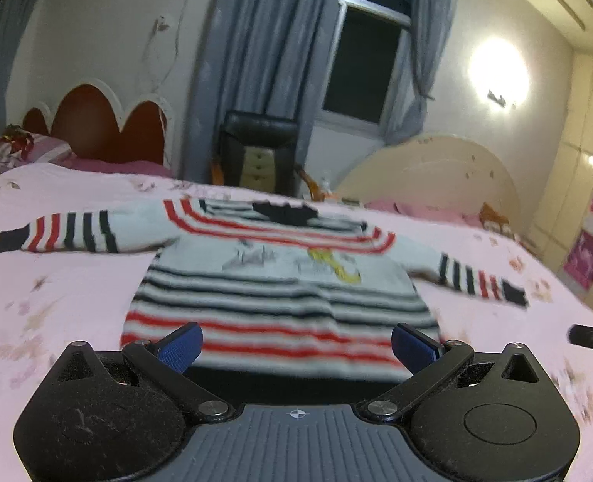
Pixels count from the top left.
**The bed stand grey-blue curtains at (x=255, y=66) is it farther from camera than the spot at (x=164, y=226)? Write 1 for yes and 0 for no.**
1

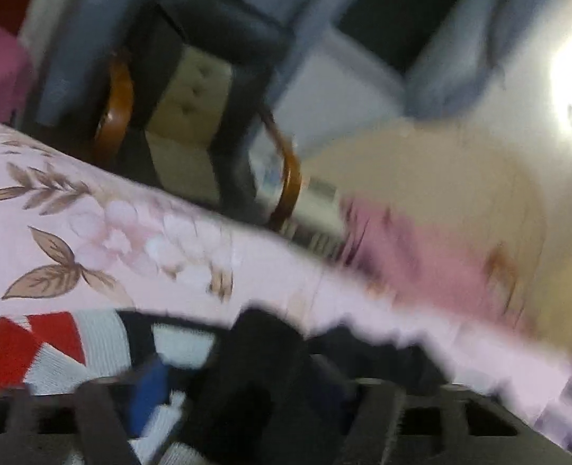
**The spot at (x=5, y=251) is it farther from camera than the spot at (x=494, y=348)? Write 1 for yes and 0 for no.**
0

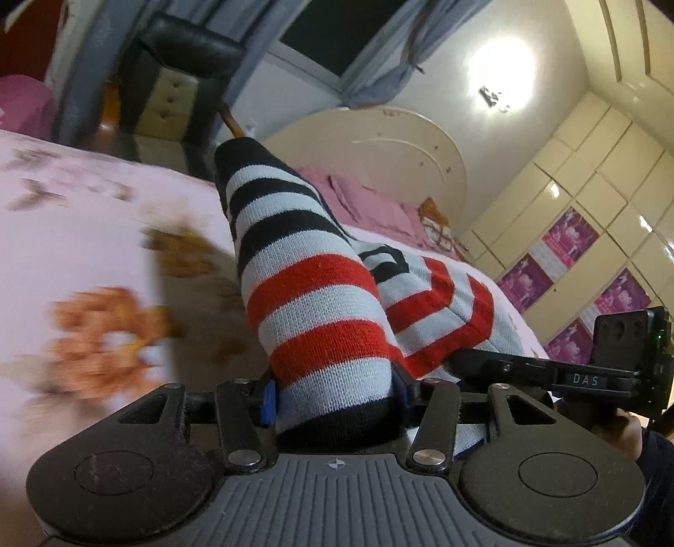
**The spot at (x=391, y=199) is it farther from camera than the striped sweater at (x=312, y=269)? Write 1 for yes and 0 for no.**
1

